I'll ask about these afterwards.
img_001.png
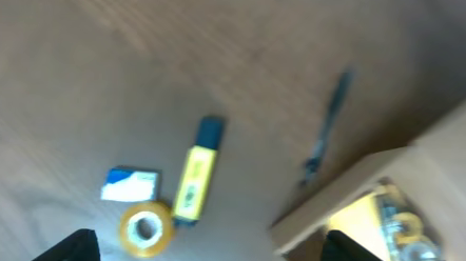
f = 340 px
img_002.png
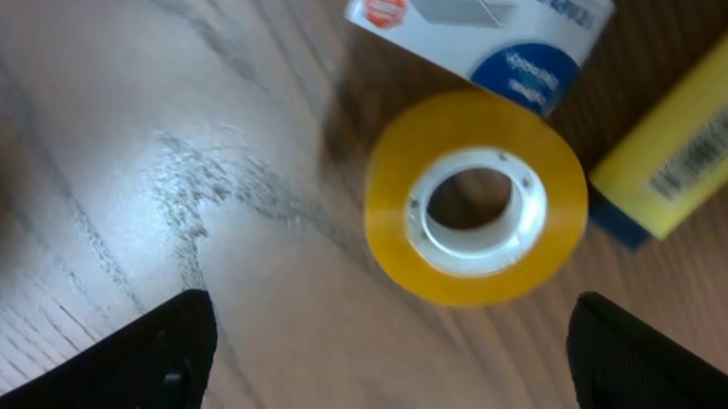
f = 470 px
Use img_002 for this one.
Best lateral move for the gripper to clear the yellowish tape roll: left.
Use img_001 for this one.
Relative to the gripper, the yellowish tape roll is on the left.
